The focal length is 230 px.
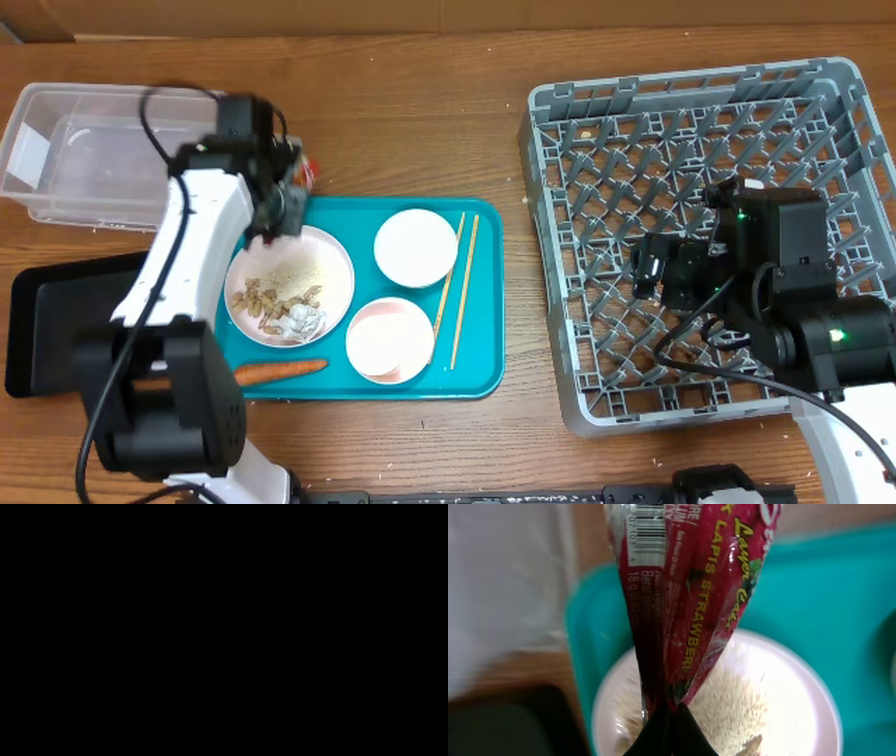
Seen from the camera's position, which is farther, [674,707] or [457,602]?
[457,602]

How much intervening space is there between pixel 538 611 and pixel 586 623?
0.05 meters

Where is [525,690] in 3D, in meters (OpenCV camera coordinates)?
(-0.141, 0.057, 0.217)

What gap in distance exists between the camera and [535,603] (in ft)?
0.63

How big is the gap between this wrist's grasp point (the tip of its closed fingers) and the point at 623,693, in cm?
10.6

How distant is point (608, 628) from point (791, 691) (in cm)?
15.1

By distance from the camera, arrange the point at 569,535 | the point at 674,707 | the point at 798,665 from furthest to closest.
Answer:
the point at 569,535
the point at 798,665
the point at 674,707

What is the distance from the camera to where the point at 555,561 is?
181 millimetres

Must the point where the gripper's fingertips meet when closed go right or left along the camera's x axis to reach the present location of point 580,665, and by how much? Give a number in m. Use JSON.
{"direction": "left", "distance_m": 0.074}

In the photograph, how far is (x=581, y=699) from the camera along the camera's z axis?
0.19 meters

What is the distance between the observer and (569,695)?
21.2 cm

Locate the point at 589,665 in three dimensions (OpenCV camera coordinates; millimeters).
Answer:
(-69, 28, 190)

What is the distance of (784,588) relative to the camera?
0.16m

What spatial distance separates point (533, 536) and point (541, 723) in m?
0.17

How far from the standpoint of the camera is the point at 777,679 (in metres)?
0.17

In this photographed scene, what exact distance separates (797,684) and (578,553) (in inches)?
7.59

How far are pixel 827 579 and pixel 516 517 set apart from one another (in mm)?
238

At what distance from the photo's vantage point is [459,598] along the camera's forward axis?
0.20 m

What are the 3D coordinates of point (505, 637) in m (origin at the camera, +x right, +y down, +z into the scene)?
(-0.153, 0.006, 0.206)

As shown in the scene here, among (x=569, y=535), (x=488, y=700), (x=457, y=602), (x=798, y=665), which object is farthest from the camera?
(x=488, y=700)

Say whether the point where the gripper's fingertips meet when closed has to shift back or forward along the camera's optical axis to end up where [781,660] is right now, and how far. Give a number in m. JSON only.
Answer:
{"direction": "forward", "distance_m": 0.062}

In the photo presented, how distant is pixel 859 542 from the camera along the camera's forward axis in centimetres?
14.1

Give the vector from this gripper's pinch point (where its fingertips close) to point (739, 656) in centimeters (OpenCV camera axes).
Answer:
(5.1, -1.4, 7.4)

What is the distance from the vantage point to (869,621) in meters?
0.16

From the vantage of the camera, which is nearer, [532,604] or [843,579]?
[843,579]

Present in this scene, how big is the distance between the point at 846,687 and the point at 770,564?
4.33 inches

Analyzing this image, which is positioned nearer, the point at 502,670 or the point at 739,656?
the point at 739,656
